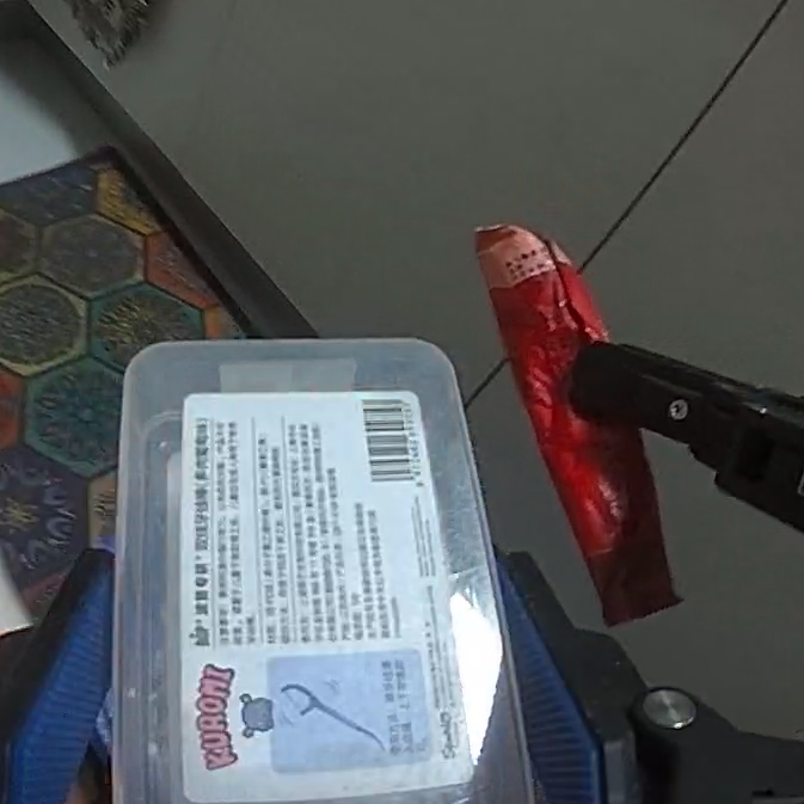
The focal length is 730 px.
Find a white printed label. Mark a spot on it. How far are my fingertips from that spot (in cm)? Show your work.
Where the fingertips would meet: pixel (301, 557), depth ≈ 13.1 cm
White printed label: pixel (318, 676), depth ≈ 9.5 cm
Forward = object depth − fingertip depth = 9.5 − 13.1 = -3.6 cm
Right of the fingertips ≈ 0.2 cm
Down from the fingertips ≈ 0.8 cm
Total distance = √(forward² + right² + down²) = √((-3.6)² + 0.2² + 0.8²) = 3.7 cm
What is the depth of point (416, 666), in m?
0.097
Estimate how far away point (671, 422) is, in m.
0.150
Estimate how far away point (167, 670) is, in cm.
9.4
